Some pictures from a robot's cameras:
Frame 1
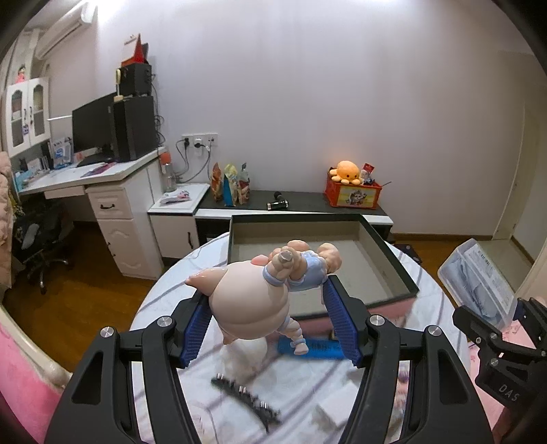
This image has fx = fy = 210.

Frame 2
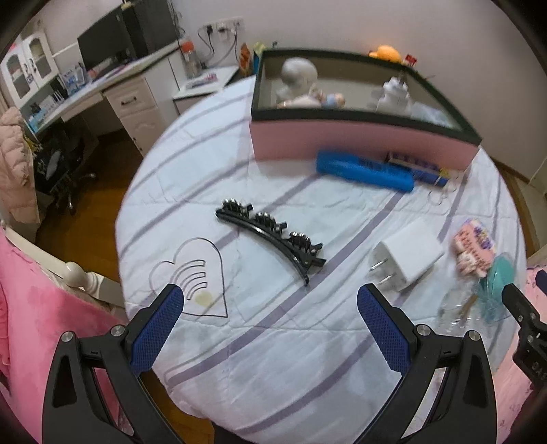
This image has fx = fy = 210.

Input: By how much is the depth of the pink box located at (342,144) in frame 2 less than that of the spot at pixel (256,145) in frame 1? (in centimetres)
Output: 107.6
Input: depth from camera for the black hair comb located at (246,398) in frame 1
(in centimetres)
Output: 17.1
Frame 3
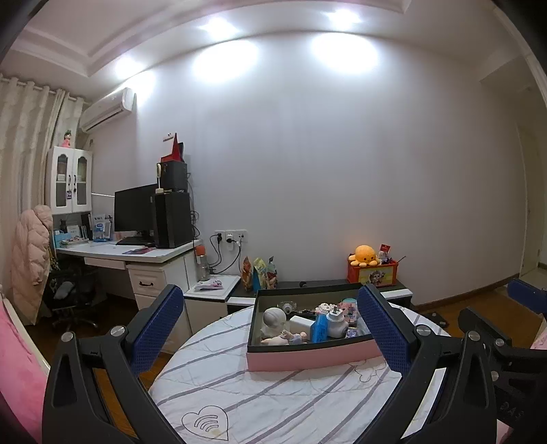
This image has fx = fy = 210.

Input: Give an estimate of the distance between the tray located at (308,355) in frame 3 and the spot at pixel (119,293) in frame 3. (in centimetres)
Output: 233.4
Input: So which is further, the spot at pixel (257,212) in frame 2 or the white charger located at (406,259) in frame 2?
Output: spot at pixel (257,212) in frame 2
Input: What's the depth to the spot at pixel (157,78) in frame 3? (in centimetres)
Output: 149.6
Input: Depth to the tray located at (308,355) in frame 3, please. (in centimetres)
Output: 28.7
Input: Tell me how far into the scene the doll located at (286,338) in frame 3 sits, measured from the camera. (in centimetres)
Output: 32.8
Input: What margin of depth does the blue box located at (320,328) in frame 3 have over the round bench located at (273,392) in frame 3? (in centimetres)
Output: 11.0
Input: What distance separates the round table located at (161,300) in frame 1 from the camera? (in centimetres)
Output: 28.5
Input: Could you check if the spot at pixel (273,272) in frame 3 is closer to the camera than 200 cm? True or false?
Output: true
